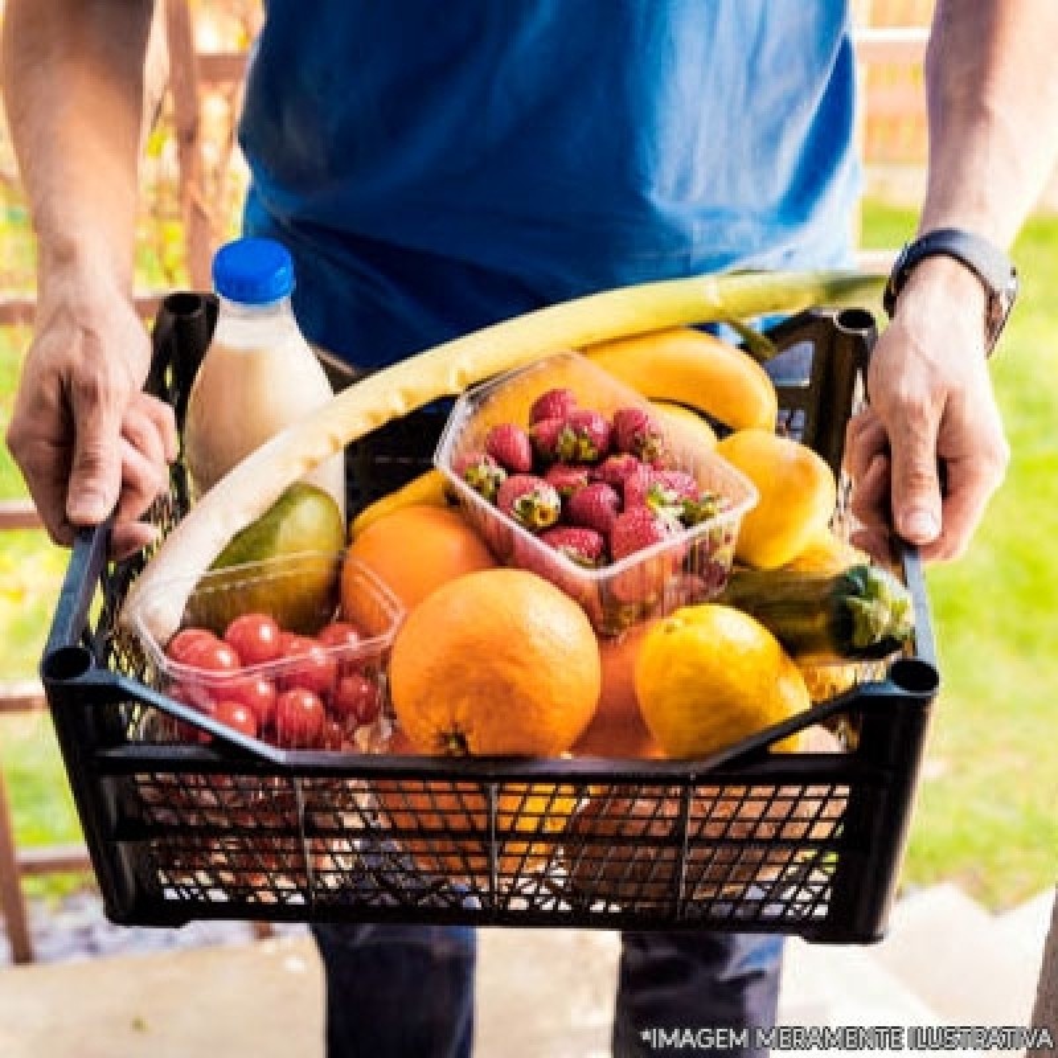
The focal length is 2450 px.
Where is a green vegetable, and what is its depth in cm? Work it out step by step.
Pixel: (827, 610)
Opposite edges: (722, 595), (913, 623)
Span in the image = √((913 − 722)² + (623 − 595)²) = 193 px
Real span ≈ 8.7 cm
Distance = focal length × real span / span in the image = 2450 × 8.7 / 193 = 110.4 cm
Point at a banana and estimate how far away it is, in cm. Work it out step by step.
Pixel: (693, 374)
Opposite edges: (586, 347), (778, 402)
Span in the image = √((778 − 586)² + (402 − 347)²) = 200 px
Real span ≈ 10.5 cm
Distance = focal length × real span / span in the image = 2450 × 10.5 / 200 = 128.6 cm
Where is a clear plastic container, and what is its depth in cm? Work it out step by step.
Pixel: (632, 573)
Opposite edges: (463, 396), (717, 591)
Span in the image = √((717 − 463)² + (591 − 396)²) = 320 px
Real span ≈ 15.3 cm
Distance = focal length × real span / span in the image = 2450 × 15.3 / 320 = 117.1 cm
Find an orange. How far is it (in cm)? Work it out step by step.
Pixel: (496, 667)
Opposite edges: (390, 680), (597, 656)
Span in the image = √((597 − 390)² + (680 − 656)²) = 208 px
Real span ≈ 9.2 cm
Distance = focal length × real span / span in the image = 2450 × 9.2 / 208 = 108.4 cm
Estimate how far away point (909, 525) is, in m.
1.144
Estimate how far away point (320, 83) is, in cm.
136.3
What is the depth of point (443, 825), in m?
1.099
